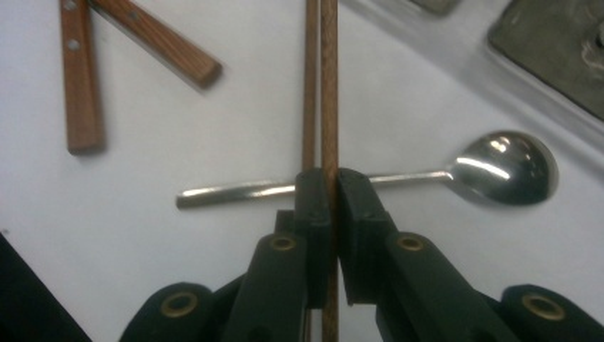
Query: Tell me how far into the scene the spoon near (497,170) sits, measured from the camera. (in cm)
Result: I'd say 14.8 cm.
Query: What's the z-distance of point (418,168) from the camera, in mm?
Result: Estimated at 152 mm.
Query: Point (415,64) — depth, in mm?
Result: It's 167 mm away.
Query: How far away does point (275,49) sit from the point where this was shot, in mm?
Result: Point (275,49) sits about 174 mm away.
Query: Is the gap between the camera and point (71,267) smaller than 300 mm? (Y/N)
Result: Y
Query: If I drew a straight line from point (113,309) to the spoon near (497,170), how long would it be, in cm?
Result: The distance is about 19.2 cm.
